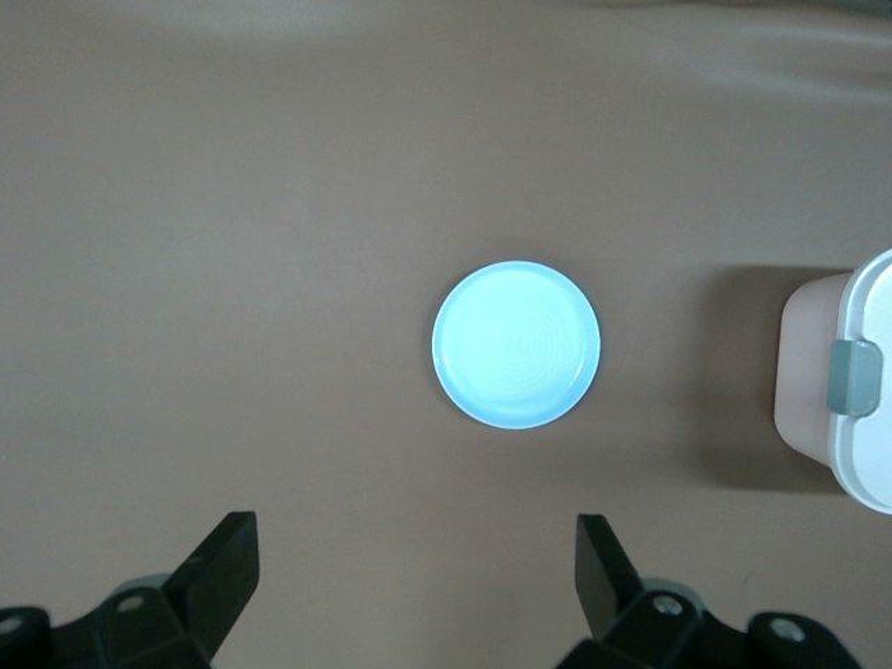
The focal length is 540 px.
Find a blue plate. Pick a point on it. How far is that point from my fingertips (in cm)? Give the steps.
Where the fingertips would meet: at (416, 544), depth ≈ 16.4 cm
Blue plate: at (516, 328), depth ≈ 61.3 cm
Forward = object depth − fingertip depth = 61.3 − 16.4 = 44.9 cm
Right of the fingertips ≈ 8.5 cm
Down from the fingertips ≈ -7.6 cm
Total distance = √(forward² + right² + down²) = √(44.9² + 8.5² + (-7.6)²) = 46.3 cm
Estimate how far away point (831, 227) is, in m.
0.609
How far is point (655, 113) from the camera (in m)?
0.606
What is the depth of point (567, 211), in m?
0.612
